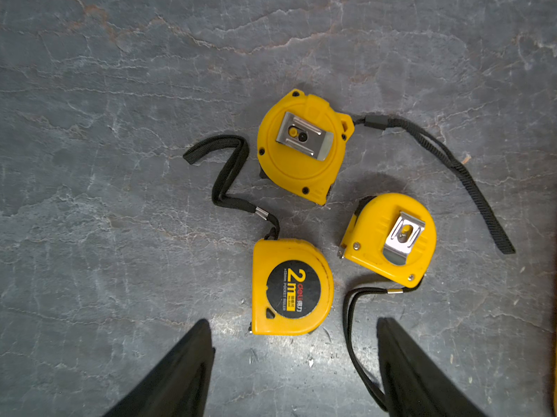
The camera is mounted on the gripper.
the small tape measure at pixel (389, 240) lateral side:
Right.
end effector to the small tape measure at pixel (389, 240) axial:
7 cm.
